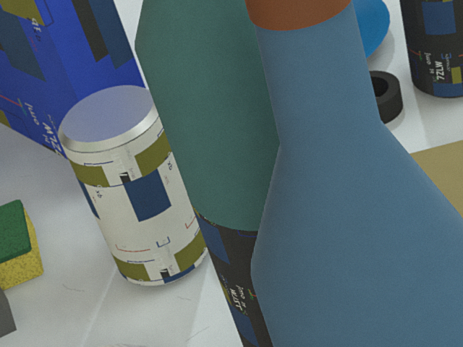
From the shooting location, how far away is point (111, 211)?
22.03 inches

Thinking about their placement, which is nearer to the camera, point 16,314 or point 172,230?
point 172,230

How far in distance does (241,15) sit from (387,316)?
0.121m

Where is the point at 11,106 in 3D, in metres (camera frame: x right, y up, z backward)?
(-0.187, 0.057, -0.773)

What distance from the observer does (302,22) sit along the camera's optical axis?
242 millimetres

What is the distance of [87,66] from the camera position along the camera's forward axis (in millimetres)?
650

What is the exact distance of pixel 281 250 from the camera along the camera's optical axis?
0.290 meters

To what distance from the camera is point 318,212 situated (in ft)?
0.907

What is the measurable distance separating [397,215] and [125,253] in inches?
12.98

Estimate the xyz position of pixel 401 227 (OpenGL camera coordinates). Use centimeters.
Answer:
(5.2, -1.7, -27.9)

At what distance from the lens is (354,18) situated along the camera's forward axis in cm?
25.5

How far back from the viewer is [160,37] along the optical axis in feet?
1.131

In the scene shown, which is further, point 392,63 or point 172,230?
point 392,63

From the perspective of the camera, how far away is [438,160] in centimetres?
56.9

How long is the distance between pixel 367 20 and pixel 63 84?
0.274 m

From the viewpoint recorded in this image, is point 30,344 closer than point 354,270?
No

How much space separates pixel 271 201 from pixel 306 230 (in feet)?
0.060
